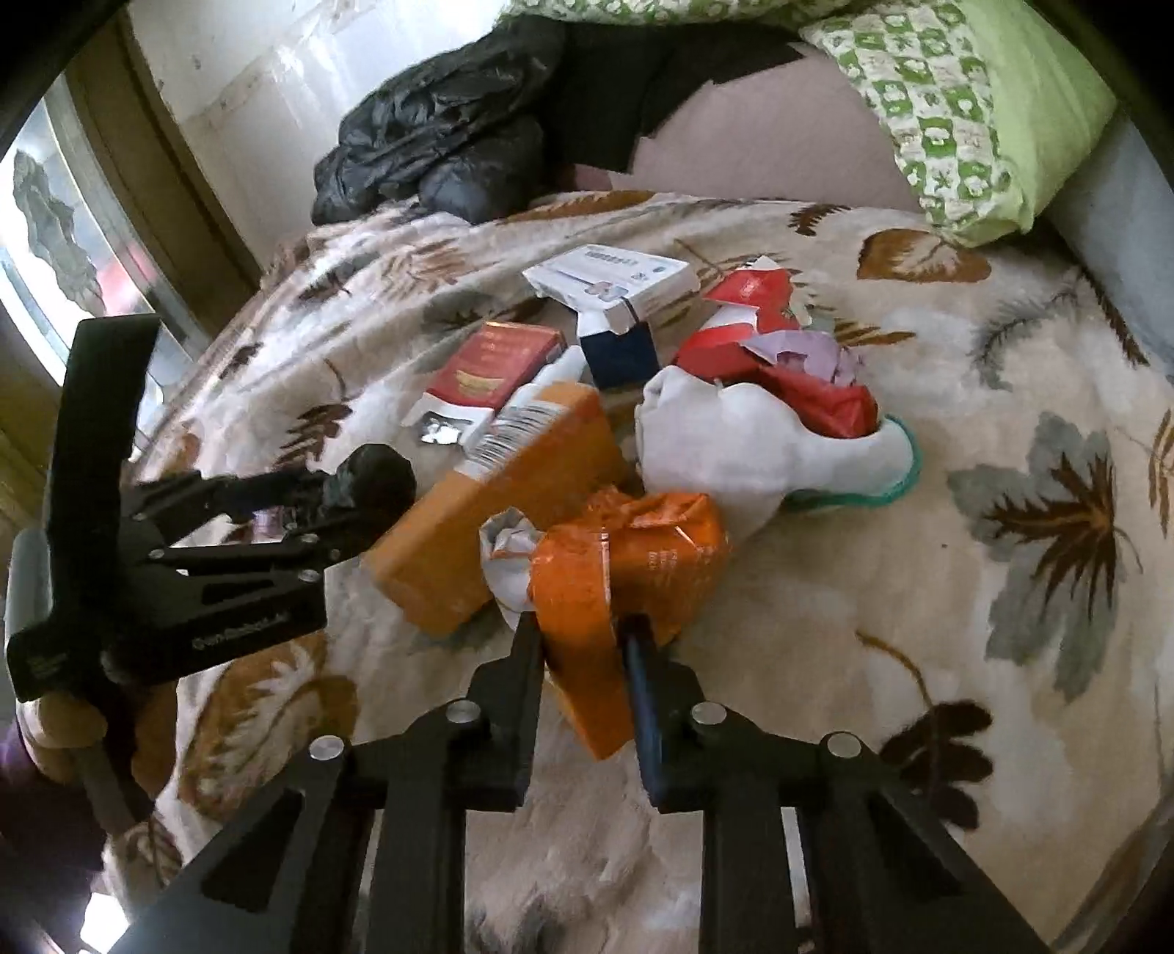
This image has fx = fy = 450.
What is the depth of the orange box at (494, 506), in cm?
15.8
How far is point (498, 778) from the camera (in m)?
0.07
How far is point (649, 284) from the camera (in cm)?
17.9
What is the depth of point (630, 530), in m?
0.12
